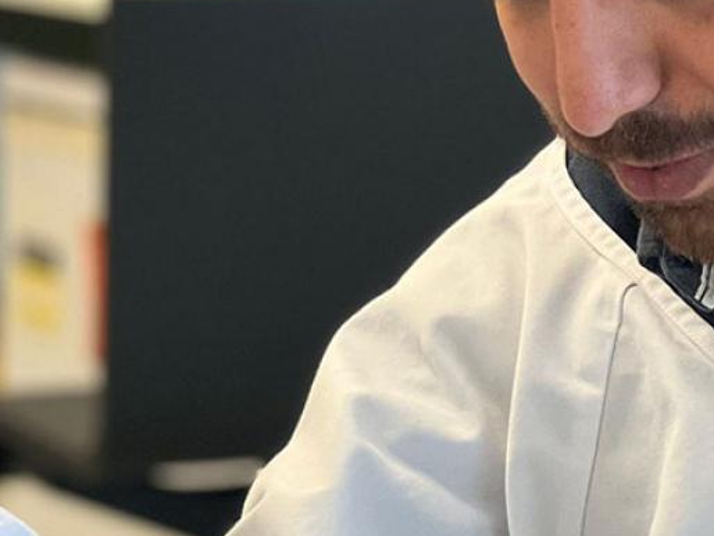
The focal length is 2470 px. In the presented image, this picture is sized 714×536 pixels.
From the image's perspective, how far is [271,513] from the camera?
1.23m

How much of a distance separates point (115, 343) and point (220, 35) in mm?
290

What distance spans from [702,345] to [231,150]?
1076mm

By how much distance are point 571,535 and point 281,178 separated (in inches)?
42.0

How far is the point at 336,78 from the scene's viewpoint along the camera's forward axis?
225 centimetres

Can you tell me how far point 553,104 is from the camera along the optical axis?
111 centimetres

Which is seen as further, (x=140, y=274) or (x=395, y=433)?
(x=140, y=274)

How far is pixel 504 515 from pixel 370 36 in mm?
1077

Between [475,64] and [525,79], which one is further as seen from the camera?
[475,64]

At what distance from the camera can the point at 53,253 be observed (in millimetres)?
2868

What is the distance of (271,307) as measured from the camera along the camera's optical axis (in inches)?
88.8

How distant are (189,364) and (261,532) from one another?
3.33 feet

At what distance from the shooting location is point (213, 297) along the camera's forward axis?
7.28 ft

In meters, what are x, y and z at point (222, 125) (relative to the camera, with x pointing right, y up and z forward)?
(-0.12, 0.13, 2.20)

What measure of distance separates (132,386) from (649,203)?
1152 millimetres

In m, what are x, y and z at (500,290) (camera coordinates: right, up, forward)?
(0.07, -0.01, 1.27)

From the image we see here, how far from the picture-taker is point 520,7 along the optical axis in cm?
111

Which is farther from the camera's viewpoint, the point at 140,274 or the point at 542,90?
the point at 140,274

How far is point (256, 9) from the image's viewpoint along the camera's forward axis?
86.4 inches

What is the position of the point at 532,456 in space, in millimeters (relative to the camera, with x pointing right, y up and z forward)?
(87, -93, 1221)

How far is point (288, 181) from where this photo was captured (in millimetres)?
2248
